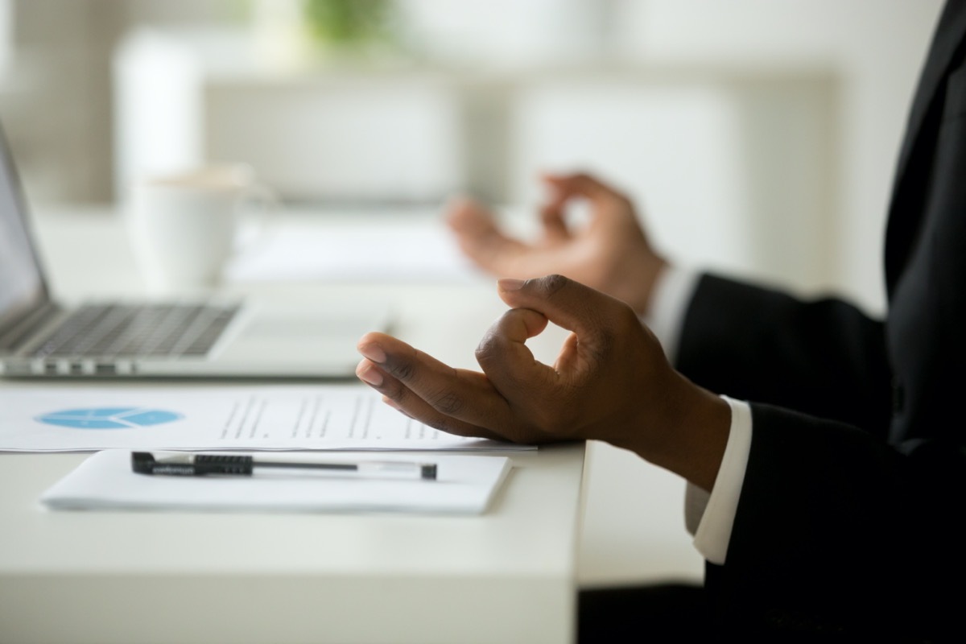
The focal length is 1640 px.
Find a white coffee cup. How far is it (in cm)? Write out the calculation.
Pixel: (192, 224)
Opposite edges: (140, 266), (254, 174)
Span in pixels = √((254 − 140)² + (266 − 174)²) = 146 px
True span ≈ 10.9 cm
Depth = focal length × true span ÷ span in pixels = 1640 × 10.9 ÷ 146 = 122.4 cm
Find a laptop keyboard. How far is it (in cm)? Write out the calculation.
Pixel: (137, 331)
Opposite edges: (39, 344), (233, 315)
Span in pixels = √((233 − 39)² + (344 − 315)²) = 196 px
True span ≈ 12.2 cm
Depth = focal length × true span ÷ span in pixels = 1640 × 12.2 ÷ 196 = 102.1 cm
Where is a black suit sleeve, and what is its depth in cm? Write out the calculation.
Pixel: (787, 352)
Opposite edges: (685, 319), (889, 385)
Span in pixels = √((889 − 685)² + (385 − 319)²) = 214 px
True span ≈ 15.8 cm
Depth = focal length × true span ÷ span in pixels = 1640 × 15.8 ÷ 214 = 121.1 cm
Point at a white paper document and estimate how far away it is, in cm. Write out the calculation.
Pixel: (280, 489)
Opposite edges: (44, 493), (497, 489)
Span in pixels = √((497 − 44)² + (493 − 489)²) = 453 px
True span ≈ 20.0 cm
Depth = focal length × true span ÷ span in pixels = 1640 × 20.0 ÷ 453 = 72.4 cm
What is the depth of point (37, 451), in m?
0.797
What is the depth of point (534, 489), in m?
0.739
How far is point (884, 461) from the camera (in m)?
0.853
